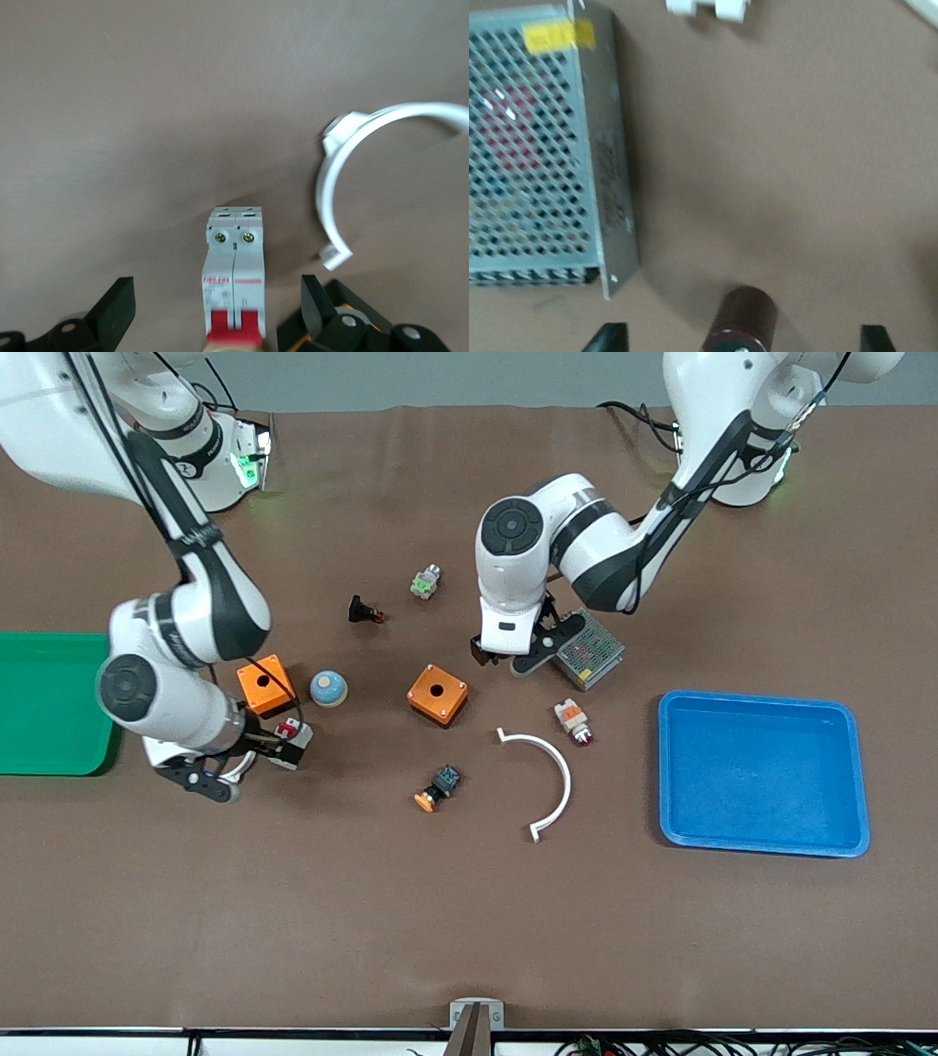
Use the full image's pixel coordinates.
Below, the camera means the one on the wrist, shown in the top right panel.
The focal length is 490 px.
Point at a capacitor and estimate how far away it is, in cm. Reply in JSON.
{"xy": [739, 337], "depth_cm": 19.6}
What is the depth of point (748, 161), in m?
0.230
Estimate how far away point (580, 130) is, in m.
0.195
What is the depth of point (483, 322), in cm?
25.8
